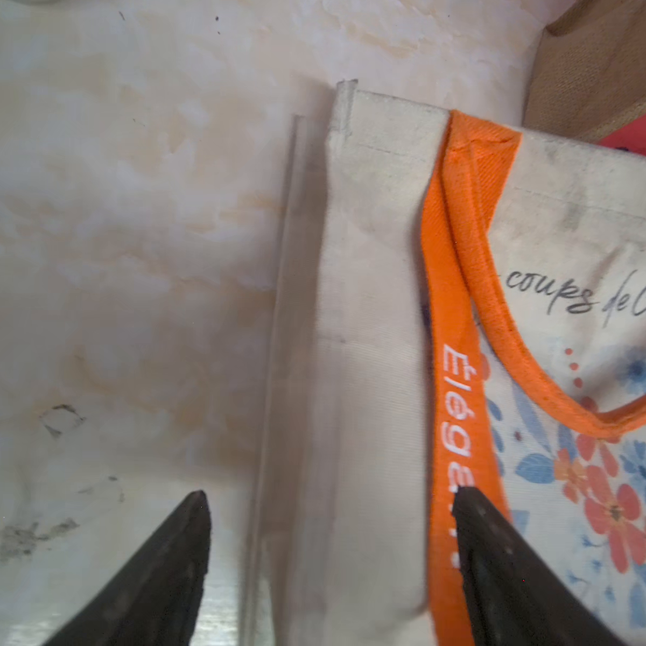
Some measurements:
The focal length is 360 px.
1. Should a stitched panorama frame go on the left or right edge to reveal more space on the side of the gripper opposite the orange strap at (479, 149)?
Left.
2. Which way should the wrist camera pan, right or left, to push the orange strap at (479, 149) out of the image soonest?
Left.
